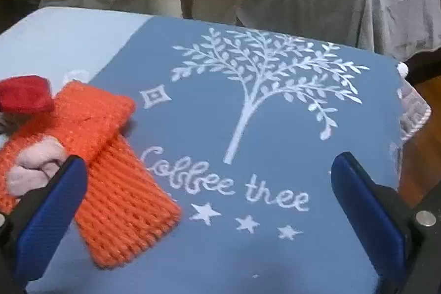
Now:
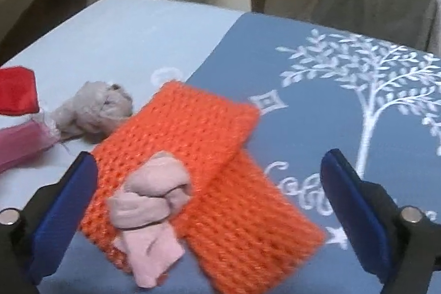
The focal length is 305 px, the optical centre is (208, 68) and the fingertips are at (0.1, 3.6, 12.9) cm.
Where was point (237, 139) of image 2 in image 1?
[111, 126]
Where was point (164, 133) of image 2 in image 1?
[57, 123]
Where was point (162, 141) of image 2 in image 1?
[54, 130]
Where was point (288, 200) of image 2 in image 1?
[156, 179]
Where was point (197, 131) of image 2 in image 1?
[81, 120]
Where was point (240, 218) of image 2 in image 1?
[112, 194]
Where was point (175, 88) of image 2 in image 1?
[72, 86]
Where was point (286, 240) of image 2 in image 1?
[146, 213]
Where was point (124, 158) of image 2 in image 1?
[24, 143]
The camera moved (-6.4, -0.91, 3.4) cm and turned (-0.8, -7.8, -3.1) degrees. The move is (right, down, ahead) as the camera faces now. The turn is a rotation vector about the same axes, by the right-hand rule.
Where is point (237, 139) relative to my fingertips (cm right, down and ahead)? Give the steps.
In image 1: (111, 126)
Lens distortion: too large to triangulate
Depth by eye: about 19.4 cm
Right of the camera = (x - centre x) * depth / focal length = (237 - 208) * 19.4 / 305 = 1.8 cm
Down from the camera = (y - centre y) * depth / focal length = (139 - 68) * 19.4 / 305 = 4.5 cm
From the fingertips = (right, down, depth) - fingertips = (1.8, 4.5, 19.4) - (0.1, 3.6, 12.9) = (1.7, 0.9, 6.5) cm
Between the fingers? no
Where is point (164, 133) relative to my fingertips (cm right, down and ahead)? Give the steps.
In image 1: (57, 123)
Lens distortion: too large to triangulate
Depth by eye: about 20.9 cm
Right of the camera: about -3.1 cm
Down from the camera: about 4.6 cm
From the fingertips = (right, down, depth) - fingertips = (-3.1, 4.6, 20.9) - (0.1, 3.6, 12.9) = (-3.2, 1.0, 8.0) cm
Between the fingers? no
